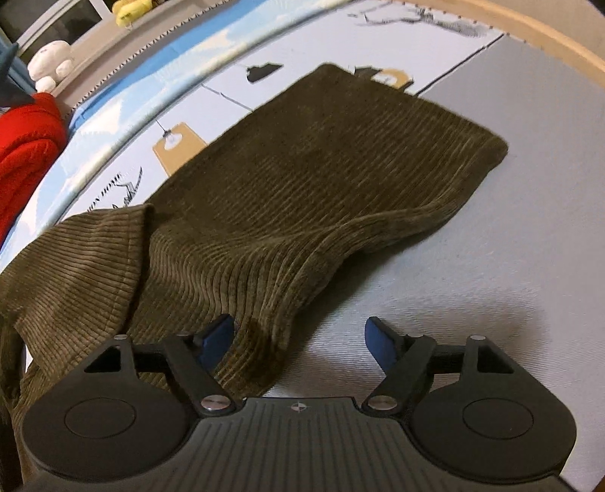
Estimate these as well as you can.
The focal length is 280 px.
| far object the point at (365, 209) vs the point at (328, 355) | The point at (365, 209). |
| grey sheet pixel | (492, 265) |
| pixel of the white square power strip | Not visible. |
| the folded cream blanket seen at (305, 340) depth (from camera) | No folded cream blanket visible. |
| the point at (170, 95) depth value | 15.2 inches. |
